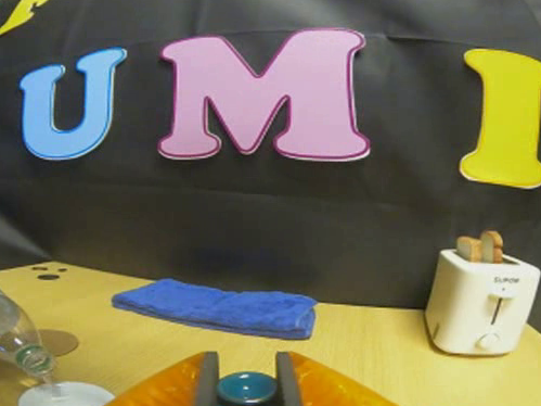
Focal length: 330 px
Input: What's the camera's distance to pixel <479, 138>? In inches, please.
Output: Around 18.6 inches.
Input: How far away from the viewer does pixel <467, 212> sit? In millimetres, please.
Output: Around 503 millimetres.
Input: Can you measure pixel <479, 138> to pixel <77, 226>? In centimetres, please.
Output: Around 90.3 centimetres.
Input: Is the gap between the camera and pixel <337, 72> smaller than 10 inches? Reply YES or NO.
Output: NO.
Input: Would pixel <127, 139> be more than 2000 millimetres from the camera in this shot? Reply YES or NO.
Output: NO.
